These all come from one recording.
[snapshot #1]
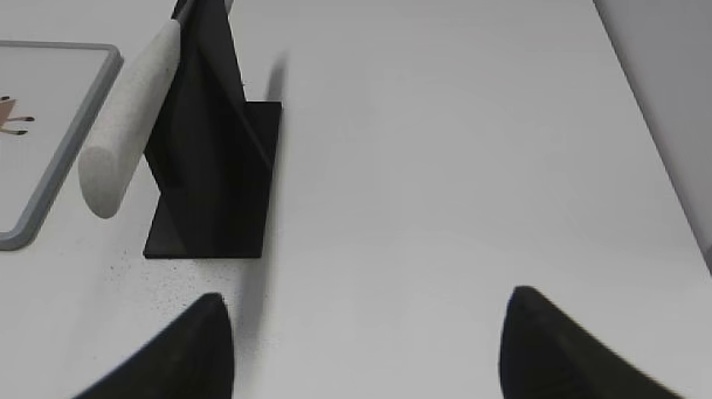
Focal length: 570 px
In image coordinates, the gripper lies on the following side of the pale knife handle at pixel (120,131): right.
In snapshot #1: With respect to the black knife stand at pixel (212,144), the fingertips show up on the right side of the frame.
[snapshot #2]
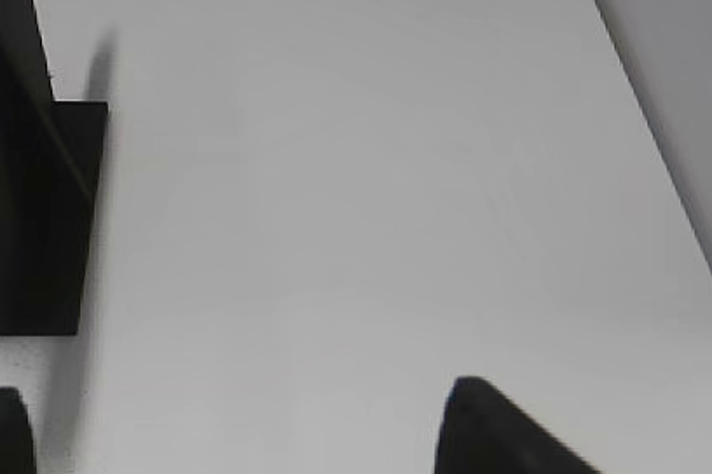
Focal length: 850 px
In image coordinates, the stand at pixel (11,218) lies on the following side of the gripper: left.
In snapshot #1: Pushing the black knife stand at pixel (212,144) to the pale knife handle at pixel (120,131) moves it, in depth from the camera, closer
